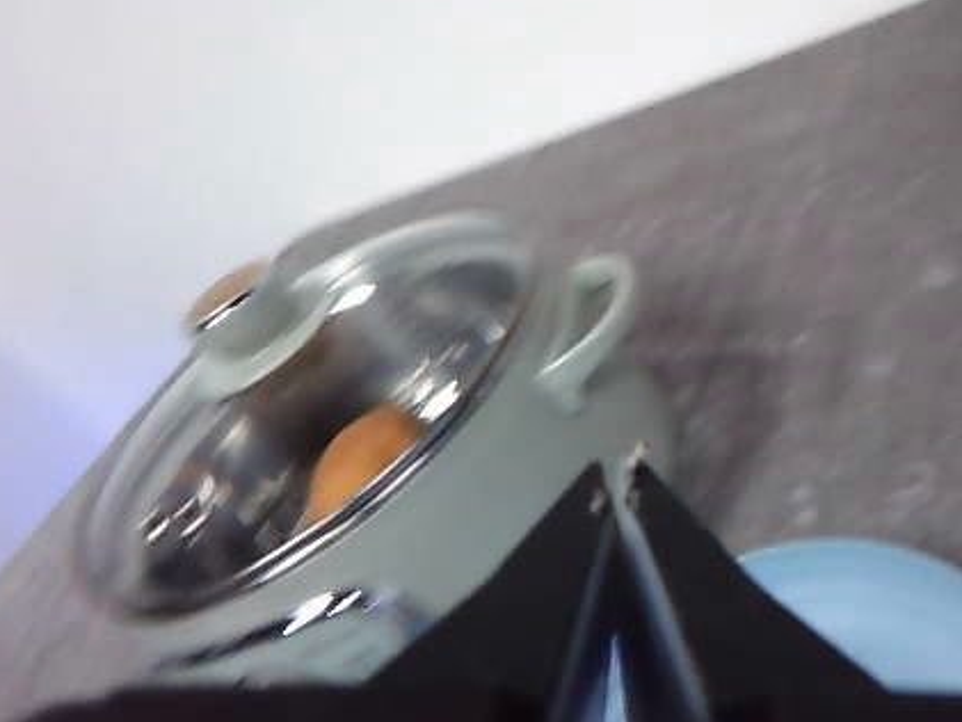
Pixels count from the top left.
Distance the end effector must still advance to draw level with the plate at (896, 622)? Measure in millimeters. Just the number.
181
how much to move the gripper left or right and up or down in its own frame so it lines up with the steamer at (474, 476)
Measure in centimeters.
left 5.1 / down 12.5
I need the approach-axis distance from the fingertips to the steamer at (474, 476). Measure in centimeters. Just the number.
20.7
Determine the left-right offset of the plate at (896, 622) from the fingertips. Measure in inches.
right 3.9
